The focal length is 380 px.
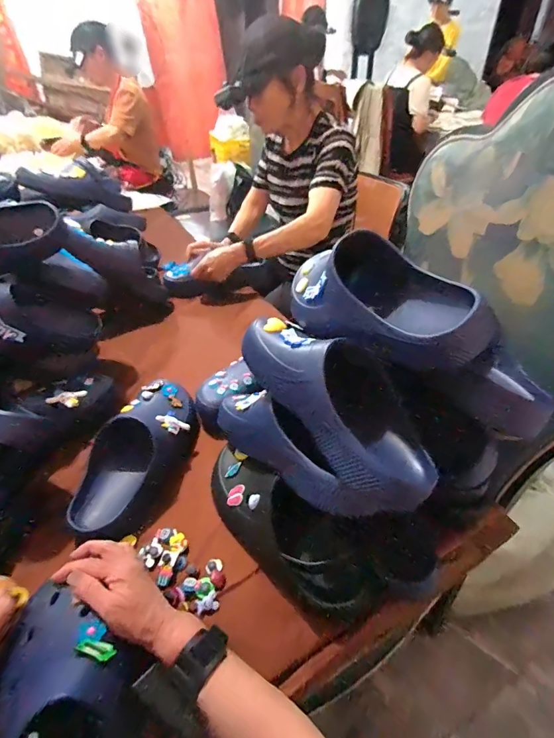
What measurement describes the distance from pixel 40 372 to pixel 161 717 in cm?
49.7

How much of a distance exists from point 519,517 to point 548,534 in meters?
0.062

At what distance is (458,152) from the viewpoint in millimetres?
541

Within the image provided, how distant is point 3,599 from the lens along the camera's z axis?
0.399m

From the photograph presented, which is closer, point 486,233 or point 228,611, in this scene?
point 228,611

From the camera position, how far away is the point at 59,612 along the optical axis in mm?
402

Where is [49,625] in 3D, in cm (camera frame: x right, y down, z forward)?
(-23.3, 26.2, 39.4)

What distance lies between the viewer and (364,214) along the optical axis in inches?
99.23

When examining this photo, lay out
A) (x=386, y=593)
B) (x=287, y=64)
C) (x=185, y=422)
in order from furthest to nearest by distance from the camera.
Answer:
(x=287, y=64) → (x=185, y=422) → (x=386, y=593)

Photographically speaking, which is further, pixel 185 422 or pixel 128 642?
pixel 185 422

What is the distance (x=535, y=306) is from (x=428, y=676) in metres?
0.864

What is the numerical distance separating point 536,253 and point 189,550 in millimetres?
569

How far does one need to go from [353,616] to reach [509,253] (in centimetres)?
47.4

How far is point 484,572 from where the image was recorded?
3.033 feet

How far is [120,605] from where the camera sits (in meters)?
0.392

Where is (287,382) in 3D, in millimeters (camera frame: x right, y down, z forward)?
(11, 15, 426)

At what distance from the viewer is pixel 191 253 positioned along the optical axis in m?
1.073

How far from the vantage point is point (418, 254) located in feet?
2.043

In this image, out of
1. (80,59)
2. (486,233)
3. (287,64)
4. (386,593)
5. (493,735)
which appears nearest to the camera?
(386,593)

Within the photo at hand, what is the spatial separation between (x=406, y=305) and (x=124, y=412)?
45.6cm

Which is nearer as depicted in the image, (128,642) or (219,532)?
(128,642)

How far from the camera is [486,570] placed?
923 mm

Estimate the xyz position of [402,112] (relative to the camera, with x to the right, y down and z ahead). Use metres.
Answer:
(0.716, -1.461, 2.195)
